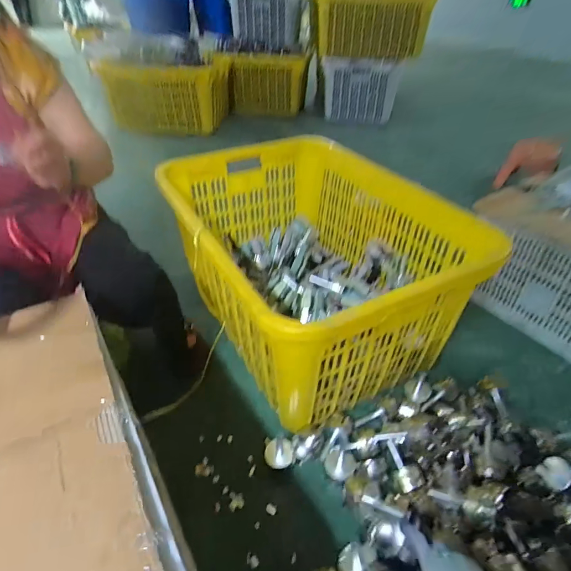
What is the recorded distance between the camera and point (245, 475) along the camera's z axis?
83.5 centimetres

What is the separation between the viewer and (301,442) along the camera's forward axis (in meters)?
0.881

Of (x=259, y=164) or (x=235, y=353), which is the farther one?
(x=259, y=164)

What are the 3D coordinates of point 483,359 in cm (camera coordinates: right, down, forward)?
(73.3, 27.5, 143.4)

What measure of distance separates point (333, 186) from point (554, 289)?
32.34 inches

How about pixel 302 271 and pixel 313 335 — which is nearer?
pixel 313 335

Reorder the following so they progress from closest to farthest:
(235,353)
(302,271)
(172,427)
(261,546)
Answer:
(261,546)
(172,427)
(235,353)
(302,271)

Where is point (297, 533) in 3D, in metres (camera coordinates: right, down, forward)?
(0.025, 0.489, 0.765)

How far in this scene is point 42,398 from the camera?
0.502 meters

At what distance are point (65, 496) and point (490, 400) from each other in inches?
39.52

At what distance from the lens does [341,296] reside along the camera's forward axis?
1.096 meters

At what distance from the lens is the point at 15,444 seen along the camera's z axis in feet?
1.487

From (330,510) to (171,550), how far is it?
1.697ft

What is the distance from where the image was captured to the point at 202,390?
3.183 ft

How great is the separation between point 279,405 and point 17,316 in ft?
1.740

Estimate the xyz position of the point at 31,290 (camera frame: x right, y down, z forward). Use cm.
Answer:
(-53.9, 1.0, 82.5)

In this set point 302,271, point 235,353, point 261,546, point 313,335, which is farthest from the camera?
point 302,271

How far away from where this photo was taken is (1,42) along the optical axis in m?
0.725

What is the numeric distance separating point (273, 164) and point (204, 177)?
0.260 meters

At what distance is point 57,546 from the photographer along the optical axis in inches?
14.57

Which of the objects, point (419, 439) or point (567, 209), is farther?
point (567, 209)

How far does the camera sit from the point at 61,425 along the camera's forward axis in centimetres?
47.2

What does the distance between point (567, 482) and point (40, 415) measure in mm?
1054
